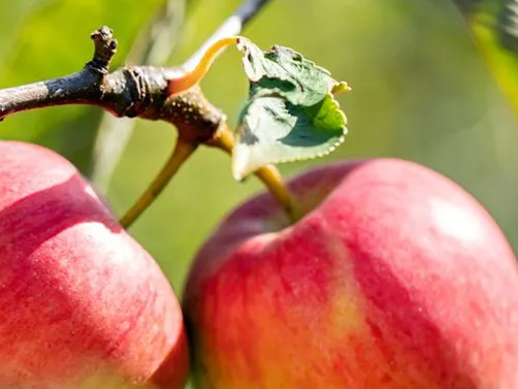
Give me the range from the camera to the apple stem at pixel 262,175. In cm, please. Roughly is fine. approx. 36 cm
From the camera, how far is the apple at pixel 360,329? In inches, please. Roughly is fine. approx. 13 in
